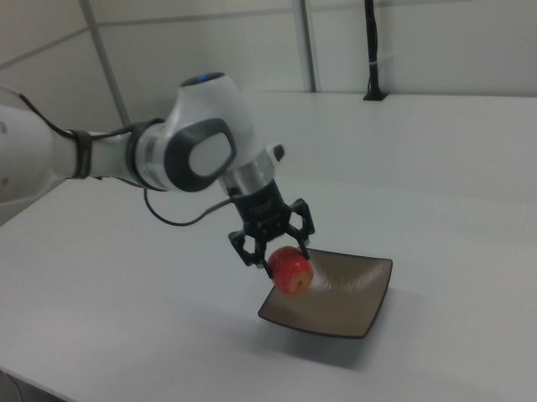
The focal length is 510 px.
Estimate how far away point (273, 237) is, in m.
0.84
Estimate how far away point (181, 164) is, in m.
0.65
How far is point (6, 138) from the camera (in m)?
0.50
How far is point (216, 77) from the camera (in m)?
0.70
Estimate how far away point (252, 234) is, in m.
0.82
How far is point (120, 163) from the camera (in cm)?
72.3
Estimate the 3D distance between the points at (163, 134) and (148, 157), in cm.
3.6
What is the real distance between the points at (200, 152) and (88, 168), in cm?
15.6
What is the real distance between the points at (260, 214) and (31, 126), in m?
0.36
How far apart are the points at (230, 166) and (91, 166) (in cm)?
19.1
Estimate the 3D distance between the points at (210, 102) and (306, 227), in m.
0.28
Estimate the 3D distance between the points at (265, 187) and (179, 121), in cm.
18.2
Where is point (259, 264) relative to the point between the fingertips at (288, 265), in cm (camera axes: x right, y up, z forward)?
-4.9, 0.6, -2.6
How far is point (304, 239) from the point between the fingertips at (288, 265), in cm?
5.9
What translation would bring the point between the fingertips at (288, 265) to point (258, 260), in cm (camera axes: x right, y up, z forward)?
-5.1, 1.3, -3.6
